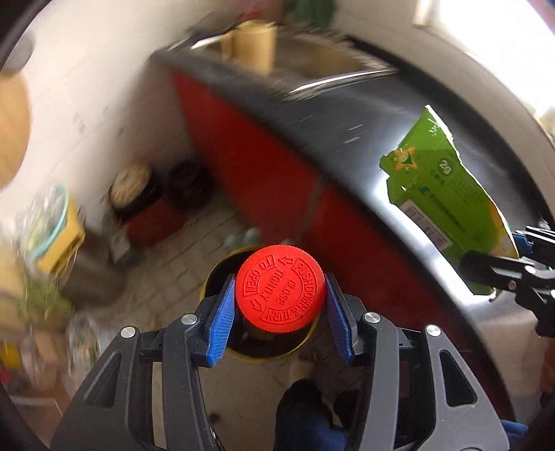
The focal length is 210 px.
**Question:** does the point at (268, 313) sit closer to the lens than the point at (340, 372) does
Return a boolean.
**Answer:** true

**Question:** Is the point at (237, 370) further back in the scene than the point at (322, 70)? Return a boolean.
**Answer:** true

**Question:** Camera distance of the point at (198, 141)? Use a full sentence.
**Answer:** From where the picture was taken, the point at (198, 141) is about 0.811 m away.

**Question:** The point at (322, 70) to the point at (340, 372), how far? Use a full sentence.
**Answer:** The vector from the point at (322, 70) to the point at (340, 372) has a length of 1.097 m.

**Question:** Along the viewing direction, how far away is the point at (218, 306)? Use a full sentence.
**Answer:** The point at (218, 306) sits 0.084 m from the camera.

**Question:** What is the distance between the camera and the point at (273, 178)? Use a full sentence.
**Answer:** The point at (273, 178) appears at a camera distance of 0.448 m.

